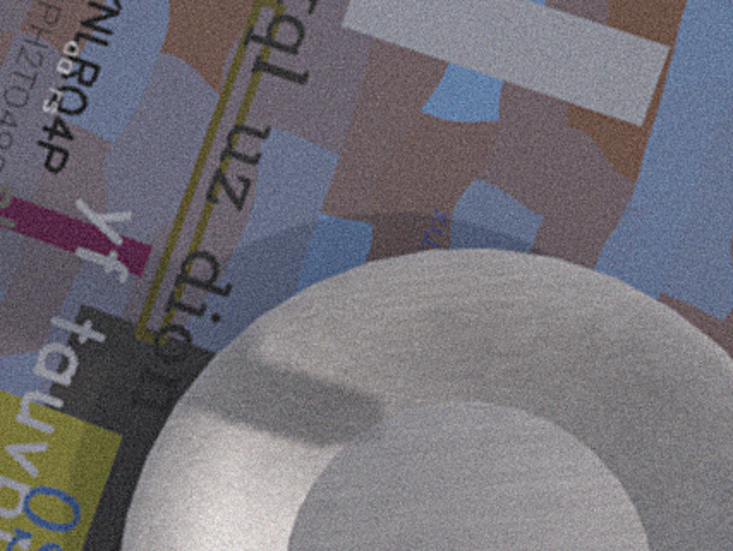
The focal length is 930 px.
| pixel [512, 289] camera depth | 7.4 in |
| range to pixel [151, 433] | 8.2 in |
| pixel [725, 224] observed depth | 8.0 in |
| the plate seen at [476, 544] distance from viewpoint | 7.8 in |
